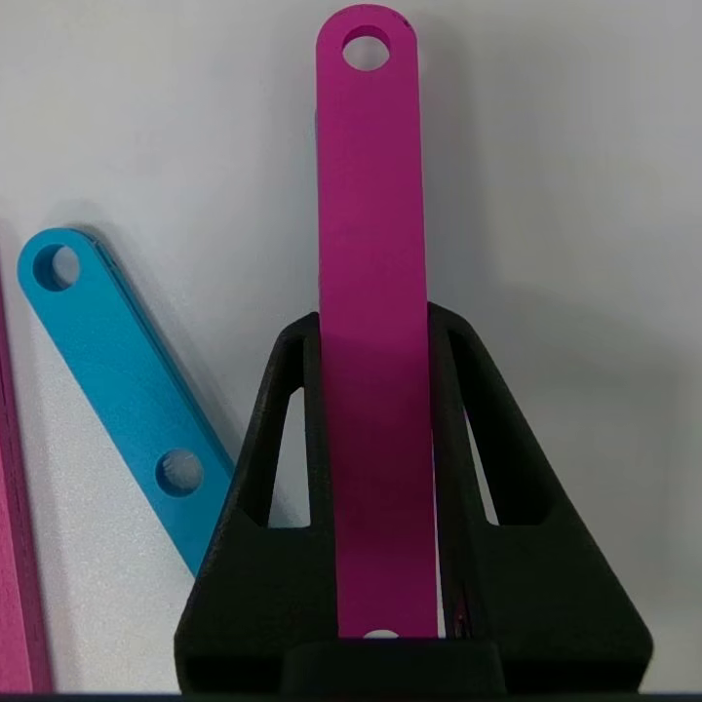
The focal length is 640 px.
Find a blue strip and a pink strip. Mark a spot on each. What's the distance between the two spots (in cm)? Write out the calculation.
Blue strip: at (95, 320), depth ≈ 13.5 cm
Pink strip: at (371, 232), depth ≈ 11.9 cm
Gap in the image plane ≈ 6.0 cm
Depth gap = 13.5 - 11.9 = 1.6 cm
Total distance = √(gap in the image plane² + depth gap²) = √(6.0² + 1.6²) = 6.2 cm
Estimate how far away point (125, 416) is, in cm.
13.4
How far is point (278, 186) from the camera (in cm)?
13.8
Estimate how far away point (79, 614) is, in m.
0.141
